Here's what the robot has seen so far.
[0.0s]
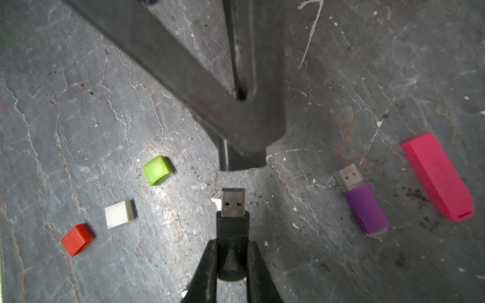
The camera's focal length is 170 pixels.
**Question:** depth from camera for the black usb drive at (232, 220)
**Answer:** 87 mm

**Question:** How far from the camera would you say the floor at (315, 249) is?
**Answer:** 129 mm

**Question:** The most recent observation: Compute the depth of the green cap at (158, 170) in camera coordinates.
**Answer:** 138 mm

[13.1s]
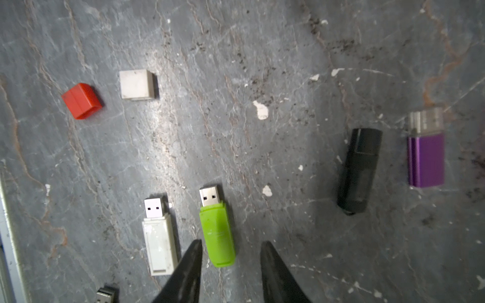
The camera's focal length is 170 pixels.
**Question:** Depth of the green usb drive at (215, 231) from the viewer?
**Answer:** 117 mm

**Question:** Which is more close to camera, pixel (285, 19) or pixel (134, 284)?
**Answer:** pixel (285, 19)

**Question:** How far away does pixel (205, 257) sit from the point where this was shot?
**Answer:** 131 mm

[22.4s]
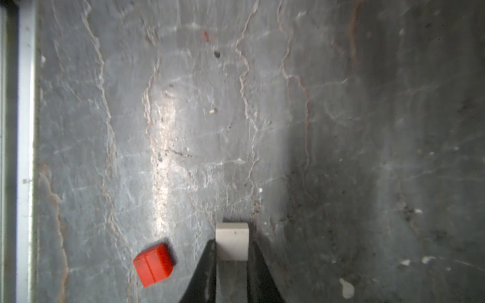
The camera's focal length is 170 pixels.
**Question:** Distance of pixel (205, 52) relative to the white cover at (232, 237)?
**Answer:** 98 mm

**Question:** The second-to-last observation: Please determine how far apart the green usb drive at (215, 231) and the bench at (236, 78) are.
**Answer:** 97 mm

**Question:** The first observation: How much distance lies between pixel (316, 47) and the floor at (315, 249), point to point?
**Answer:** 157 mm

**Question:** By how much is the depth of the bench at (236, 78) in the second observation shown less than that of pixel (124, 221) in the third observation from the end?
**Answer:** 23 mm

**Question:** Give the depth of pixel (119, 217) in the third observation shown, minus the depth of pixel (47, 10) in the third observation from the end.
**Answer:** -76 mm

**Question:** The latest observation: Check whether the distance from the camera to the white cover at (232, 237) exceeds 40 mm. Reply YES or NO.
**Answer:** YES

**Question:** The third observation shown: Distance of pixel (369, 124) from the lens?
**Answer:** 100 mm

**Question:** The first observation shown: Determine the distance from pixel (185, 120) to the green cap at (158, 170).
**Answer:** 45 mm

